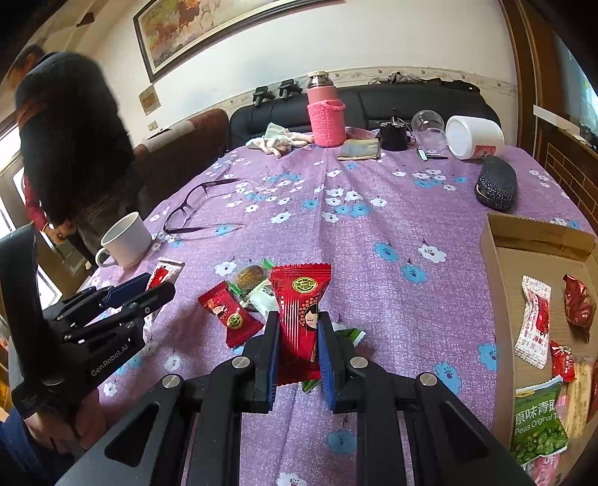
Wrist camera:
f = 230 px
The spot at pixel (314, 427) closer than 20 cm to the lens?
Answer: yes
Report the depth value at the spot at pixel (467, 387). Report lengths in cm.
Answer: Somewhere near 10.3 cm.
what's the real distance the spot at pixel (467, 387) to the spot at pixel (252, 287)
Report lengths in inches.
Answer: My estimate is 7.8 in.
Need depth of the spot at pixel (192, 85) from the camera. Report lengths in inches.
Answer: It's about 57.6 in away.
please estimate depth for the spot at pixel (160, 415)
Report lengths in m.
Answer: Its depth is about 0.049 m.
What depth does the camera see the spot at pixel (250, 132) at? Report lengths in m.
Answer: Close to 1.424 m.
